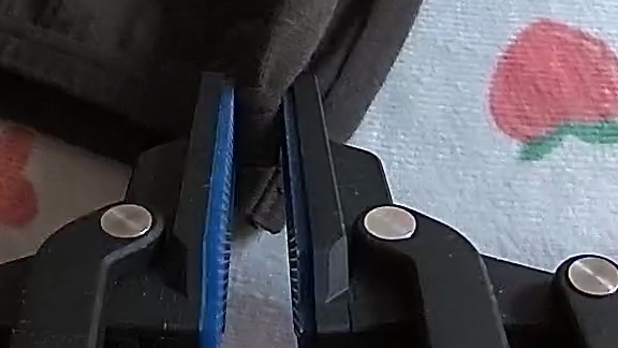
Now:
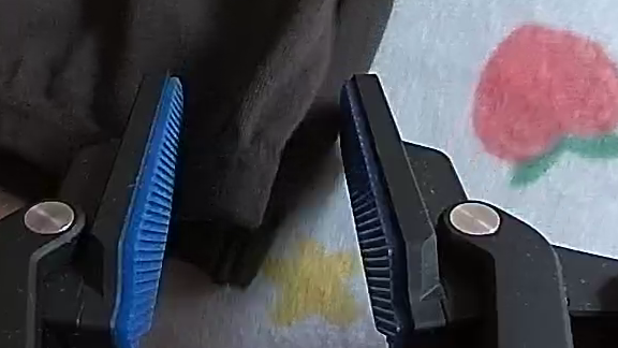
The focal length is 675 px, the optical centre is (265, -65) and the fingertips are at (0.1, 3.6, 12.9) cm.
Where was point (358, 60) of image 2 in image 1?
[392, 42]
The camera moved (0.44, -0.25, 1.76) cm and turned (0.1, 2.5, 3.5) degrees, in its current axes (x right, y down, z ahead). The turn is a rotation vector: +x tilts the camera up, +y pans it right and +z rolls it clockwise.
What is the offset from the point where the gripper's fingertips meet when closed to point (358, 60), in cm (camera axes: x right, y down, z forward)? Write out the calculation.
Match in image 1: (392, 42)
Lens distortion: small
With the camera's turn undone = (392, 42) rotated by (-0.1, -2.5, -3.5) degrees = (368, 35)
Disparity in y = 35 - 60 = -25 px
Pixels from centre = 35 - (-65) = 100 px
Depth = (focal length * move down - pixels from centre * move ahead) / disparity = (675 * (-0.25) - 100 * 1.76) / (-25) = (-168.75 - 176) / (-25) = -344.75 / (-25) = 13.8 cm
Right of the camera = (x - centre x) * depth / focal length = (358 - 265) * 13.8 / 675 = 1.9 cm
Down from the camera = (y - centre y) * depth / focal length = (60 - (-65)) * 13.8 / 675 = 2.6 cm
Offset = (right, down, depth) - fingertips = (1.9, 2.6, 13.8) - (0.1, 3.6, 12.9) = (1.8, -1.0, 0.9) cm
If I closed now, would that point be between the fingertips? maybe
